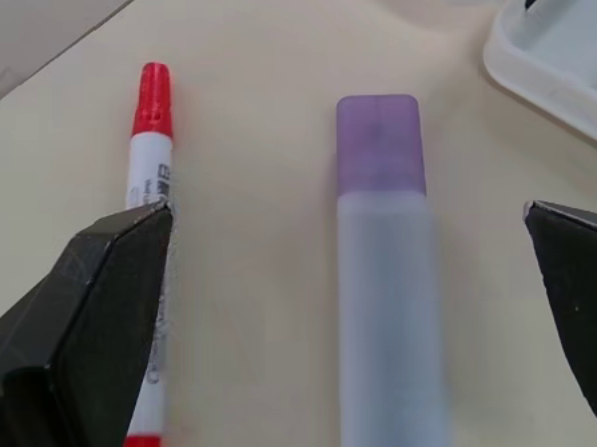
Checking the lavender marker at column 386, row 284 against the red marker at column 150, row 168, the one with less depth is the lavender marker.
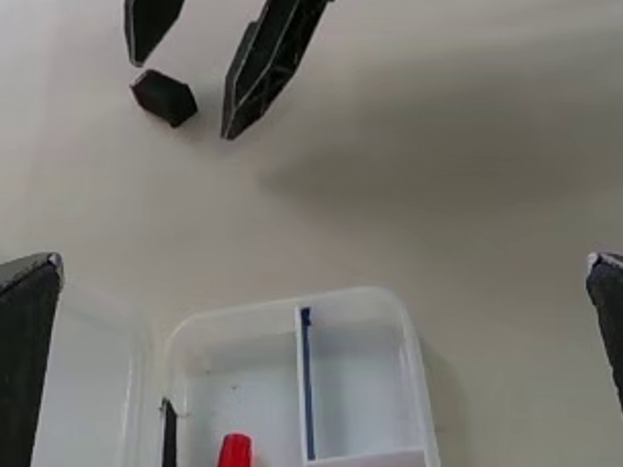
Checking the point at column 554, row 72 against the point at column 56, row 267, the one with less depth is the point at column 56, row 267.
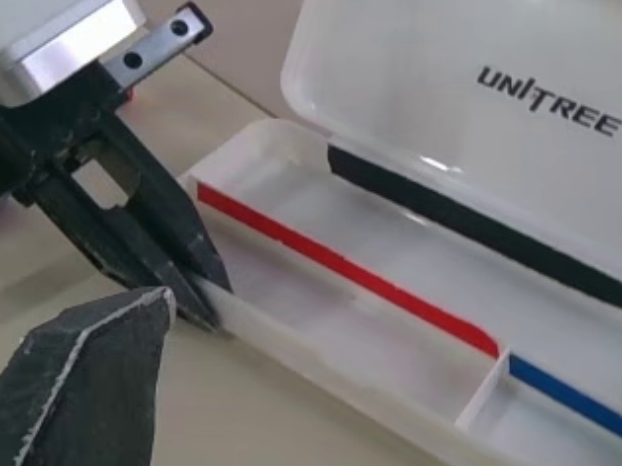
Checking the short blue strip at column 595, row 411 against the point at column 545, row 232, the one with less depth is the short blue strip at column 595, row 411.
